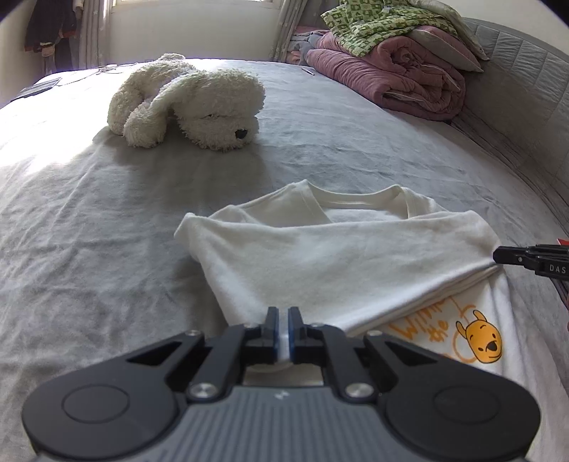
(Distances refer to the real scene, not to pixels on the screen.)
Query: What distance is there between the spot at (300, 66) and the spot at (347, 449)?
Result: 1.522 metres.
Query: Let me know the depth of the spot at (300, 66).
Result: 1.169 metres.
Query: Of the two, the spot at (82, 321) and the spot at (256, 168), which one is farther back?
Result: The spot at (256, 168).
Query: Tell me which of the spot at (228, 351) and the spot at (347, 449) sits nearer to the lens.
Result: The spot at (347, 449).
Query: From the viewpoint of this shot, is the spot at (164, 40) under 0.8 metres away? Answer yes or no.
Result: No.
Query: Work out how far the spot at (256, 168) is from the spot at (82, 321).
Result: 0.257 metres.
Query: Where along the depth axis is the spot at (235, 299), counting from the camera?
Result: 0.161 metres.
